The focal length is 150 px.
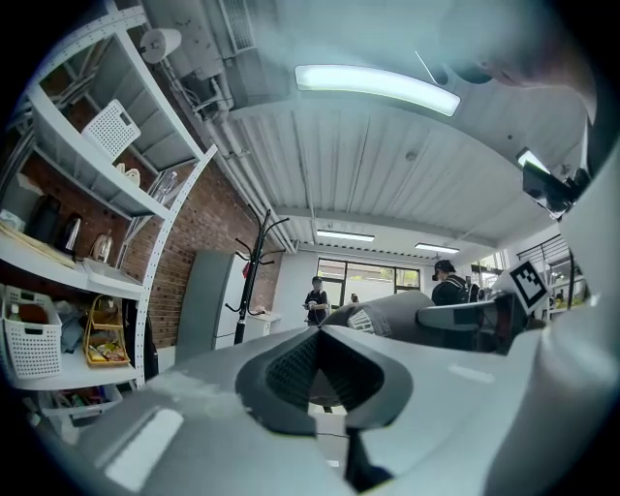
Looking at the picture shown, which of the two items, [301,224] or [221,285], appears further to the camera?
[301,224]

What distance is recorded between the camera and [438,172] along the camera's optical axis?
4.869 ft

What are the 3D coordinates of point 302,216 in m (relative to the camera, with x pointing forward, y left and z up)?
(2.796, 0.213, 0.672)

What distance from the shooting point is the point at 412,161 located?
1.47 metres

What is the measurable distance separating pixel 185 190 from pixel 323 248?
399.7 centimetres

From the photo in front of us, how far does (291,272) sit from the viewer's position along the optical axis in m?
4.40

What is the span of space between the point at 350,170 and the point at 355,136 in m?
0.50

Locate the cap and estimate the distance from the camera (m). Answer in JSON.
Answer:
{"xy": [387, 312], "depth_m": 0.186}

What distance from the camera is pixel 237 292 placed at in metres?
1.38

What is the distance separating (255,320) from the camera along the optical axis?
2.23 metres

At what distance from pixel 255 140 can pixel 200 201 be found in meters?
1.03

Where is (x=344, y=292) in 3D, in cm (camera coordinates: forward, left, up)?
(429.3, -93.1, -125.4)

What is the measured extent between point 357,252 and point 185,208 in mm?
4160

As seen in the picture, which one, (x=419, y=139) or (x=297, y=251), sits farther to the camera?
(x=297, y=251)

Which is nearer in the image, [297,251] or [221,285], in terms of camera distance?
[221,285]

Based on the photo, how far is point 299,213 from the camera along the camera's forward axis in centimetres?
282.3

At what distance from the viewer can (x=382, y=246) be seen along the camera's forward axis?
3932mm

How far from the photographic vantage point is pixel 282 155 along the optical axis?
175.8cm
